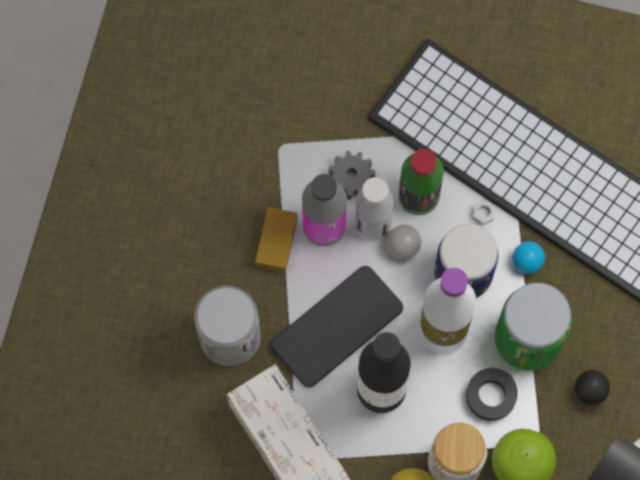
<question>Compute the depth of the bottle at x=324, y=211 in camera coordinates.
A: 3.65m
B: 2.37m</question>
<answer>B</answer>
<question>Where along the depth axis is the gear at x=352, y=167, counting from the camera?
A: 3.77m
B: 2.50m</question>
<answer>B</answer>
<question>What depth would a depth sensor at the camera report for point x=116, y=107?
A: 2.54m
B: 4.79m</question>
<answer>A</answer>
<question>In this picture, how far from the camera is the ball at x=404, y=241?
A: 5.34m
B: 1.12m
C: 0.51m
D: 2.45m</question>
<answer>D</answer>
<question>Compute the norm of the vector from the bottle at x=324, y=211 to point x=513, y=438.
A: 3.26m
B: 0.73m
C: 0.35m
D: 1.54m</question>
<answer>C</answer>
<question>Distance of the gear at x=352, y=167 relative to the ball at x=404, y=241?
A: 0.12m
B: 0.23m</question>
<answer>A</answer>
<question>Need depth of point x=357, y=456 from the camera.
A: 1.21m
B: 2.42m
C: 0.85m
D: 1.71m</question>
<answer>B</answer>
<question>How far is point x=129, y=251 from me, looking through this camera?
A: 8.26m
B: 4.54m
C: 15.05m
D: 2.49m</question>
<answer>D</answer>
